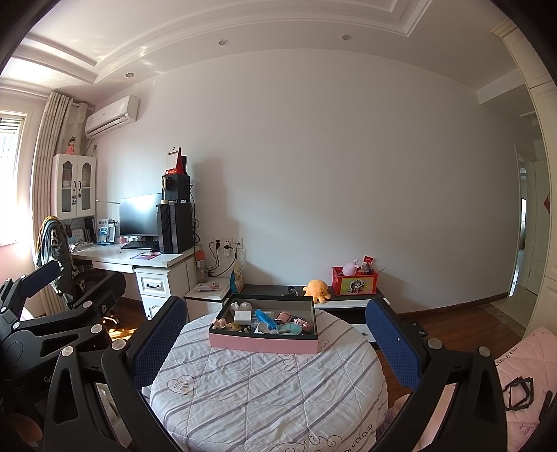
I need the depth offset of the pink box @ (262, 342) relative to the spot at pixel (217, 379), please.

Roughly 0.103 meters farther from the camera.

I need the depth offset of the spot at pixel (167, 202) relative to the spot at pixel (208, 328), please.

Roughly 0.809 meters farther from the camera.

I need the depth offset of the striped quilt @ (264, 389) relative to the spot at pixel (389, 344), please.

Roughly 0.275 meters farther from the camera.

